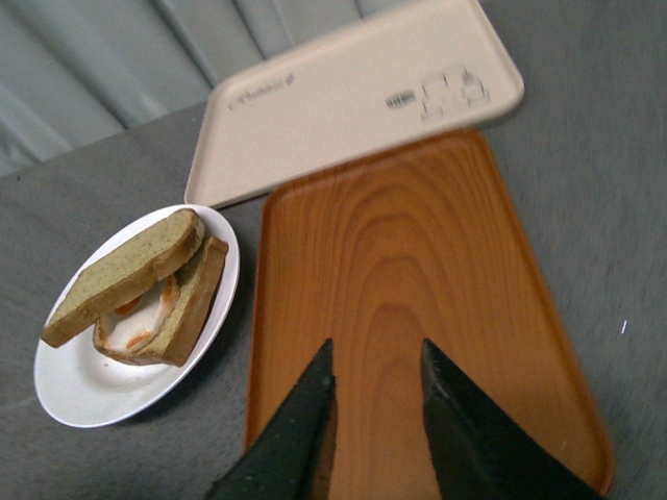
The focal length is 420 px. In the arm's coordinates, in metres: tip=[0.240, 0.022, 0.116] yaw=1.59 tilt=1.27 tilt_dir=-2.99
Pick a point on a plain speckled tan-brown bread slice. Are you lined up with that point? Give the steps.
Plain speckled tan-brown bread slice: at (115, 280)
Where the gripper would land, going straight down: (464, 499)
Offset right in the picture ≈ -0.232 m
Offset up in the picture ≈ 0.148 m
Picture right, in the arm's axes = (cos(yaw), sin(yaw)) = (cos(1.59), sin(1.59)) = (-0.019, 1.000)
Picture up, in the arm's axes = (-sin(yaw), cos(yaw)) = (-1.000, -0.019)
Move = offset right × picture right + offset up × picture up = -0.232 × (-0.019, 1.000) + 0.148 × (-1.000, -0.019) = (-0.144, -0.235) m
Target = tip + move = (0.240, 0.022) + (-0.144, -0.235) = (0.096, -0.213) m
Distance to move = √((-0.144)² + (-0.235)²) = 0.276 m
Lined up (within 0.02 m)? 0.276 ≥ 0.02, so no
